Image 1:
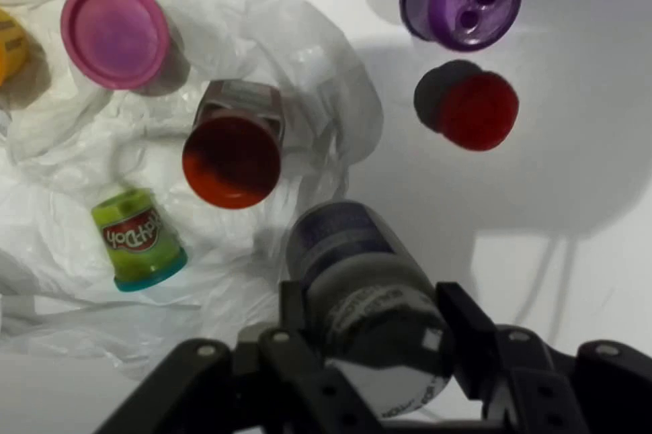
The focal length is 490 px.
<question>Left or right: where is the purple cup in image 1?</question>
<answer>left</answer>
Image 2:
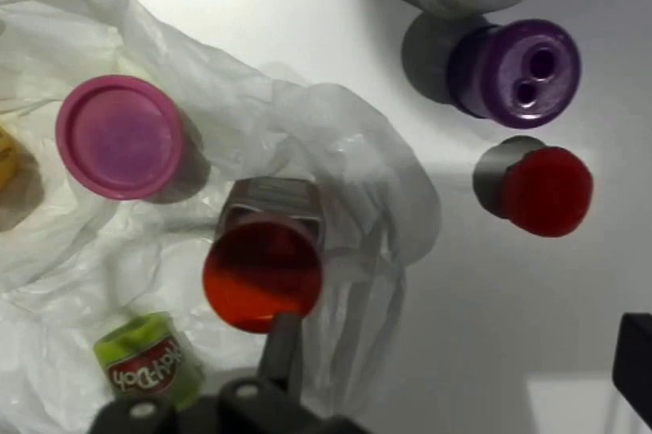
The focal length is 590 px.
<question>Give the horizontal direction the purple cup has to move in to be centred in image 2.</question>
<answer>left</answer>
